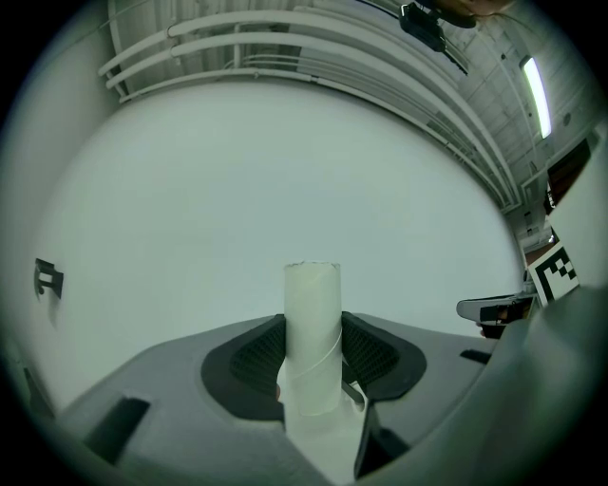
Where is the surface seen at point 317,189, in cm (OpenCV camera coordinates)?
(3.1, -14.5, 37.5)

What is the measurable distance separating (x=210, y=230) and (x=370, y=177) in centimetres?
50.6

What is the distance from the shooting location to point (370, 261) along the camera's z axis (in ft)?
1.093

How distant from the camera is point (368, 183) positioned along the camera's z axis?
1.419ft

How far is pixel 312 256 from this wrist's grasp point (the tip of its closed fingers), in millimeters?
198

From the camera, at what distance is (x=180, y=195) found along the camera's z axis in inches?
11.41

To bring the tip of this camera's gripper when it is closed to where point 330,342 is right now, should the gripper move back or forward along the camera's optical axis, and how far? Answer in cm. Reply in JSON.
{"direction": "back", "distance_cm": 2.5}

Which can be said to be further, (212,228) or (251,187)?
(251,187)

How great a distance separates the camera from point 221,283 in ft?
0.825

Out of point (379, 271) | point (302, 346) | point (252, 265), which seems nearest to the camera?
point (302, 346)

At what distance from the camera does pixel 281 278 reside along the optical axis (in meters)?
0.279

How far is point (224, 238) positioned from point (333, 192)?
0.989ft

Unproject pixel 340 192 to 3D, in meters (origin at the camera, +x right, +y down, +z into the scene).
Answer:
(0.097, -0.144, 0.389)

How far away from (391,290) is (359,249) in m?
0.137

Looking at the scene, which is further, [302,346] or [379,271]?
[379,271]

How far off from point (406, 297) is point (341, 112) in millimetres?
945

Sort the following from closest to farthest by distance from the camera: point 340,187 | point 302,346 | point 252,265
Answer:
point 302,346 < point 252,265 < point 340,187

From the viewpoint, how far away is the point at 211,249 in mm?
268

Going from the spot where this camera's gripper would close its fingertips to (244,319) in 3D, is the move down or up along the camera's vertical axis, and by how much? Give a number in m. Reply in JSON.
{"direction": "down", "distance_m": 0.092}

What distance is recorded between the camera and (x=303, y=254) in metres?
0.304

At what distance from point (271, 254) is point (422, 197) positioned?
25.23 inches

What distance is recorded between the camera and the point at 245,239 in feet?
0.950

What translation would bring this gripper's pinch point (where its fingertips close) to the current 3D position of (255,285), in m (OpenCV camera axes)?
(-0.108, 0.030, 0.155)

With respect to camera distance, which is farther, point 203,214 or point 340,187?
point 340,187

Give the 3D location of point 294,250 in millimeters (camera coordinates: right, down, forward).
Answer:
(-24, 16, 304)

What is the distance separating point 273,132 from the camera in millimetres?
440

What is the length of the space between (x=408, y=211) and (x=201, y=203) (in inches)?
24.76
